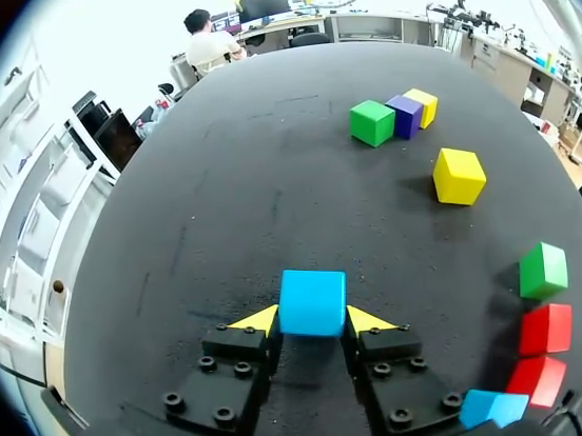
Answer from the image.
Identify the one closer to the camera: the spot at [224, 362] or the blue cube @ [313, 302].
spot at [224, 362]
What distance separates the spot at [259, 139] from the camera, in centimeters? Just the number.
23
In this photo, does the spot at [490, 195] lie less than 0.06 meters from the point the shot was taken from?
no
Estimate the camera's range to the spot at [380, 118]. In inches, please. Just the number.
6
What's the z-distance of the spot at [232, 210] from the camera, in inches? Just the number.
7
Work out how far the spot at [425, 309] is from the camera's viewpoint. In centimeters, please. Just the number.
10
